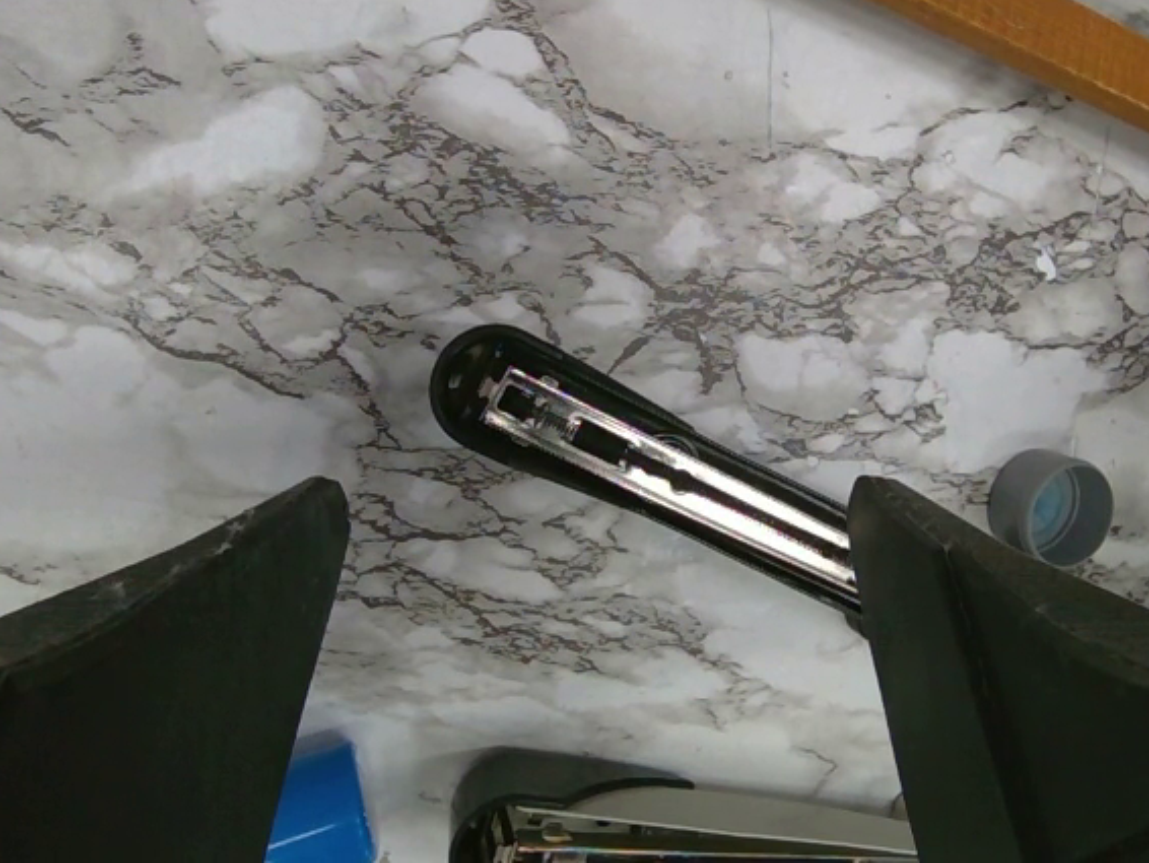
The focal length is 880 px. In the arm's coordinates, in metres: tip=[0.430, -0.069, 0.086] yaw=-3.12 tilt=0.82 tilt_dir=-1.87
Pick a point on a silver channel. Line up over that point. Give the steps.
Silver channel: at (810, 547)
Spot straight below the gripper: (534, 446)
Gap right in the picture ≈ 0.067 m
Gap up in the picture ≈ -0.027 m
Picture right, in the arm's axes = (cos(yaw), sin(yaw)) = (cos(-3.12), sin(-3.12)) = (-1.000, -0.022)
Picture up, in the arm's axes = (-sin(yaw), cos(yaw)) = (0.022, -1.000)
Move = gap right · picture right + gap up · picture up = 0.067 · (-1.000, -0.022) + (-0.027) · (0.022, -1.000) = (-0.068, 0.026) m
Target = tip + move = (0.430, -0.069) + (-0.068, 0.026) = (0.362, -0.043) m
Distance to move = √((-0.068)² + 0.026²) = 0.073 m
Already lined up (within 0.02 m)? 0.073 ≥ 0.02, so no
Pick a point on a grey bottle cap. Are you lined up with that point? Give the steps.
Grey bottle cap: at (1050, 498)
Spot straight below the gripper: (534, 446)
Gap right in the picture ≈ 0.152 m
Gap up in the picture ≈ -0.024 m
Picture right, in the arm's axes = (cos(yaw), sin(yaw)) = (cos(-3.12), sin(-3.12)) = (-1.000, -0.022)
Picture up, in the arm's axes = (-sin(yaw), cos(yaw)) = (0.022, -1.000)
Move = gap right · picture right + gap up · picture up = 0.152 · (-1.000, -0.022) + (-0.024) · (0.022, -1.000) = (-0.153, 0.021) m
Target = tip + move = (0.430, -0.069) + (-0.153, 0.021) = (0.277, -0.048) m
Distance to move = √((-0.153)² + 0.021²) = 0.154 m
Lined up (within 0.02 m)? 0.154 ≥ 0.02, so no
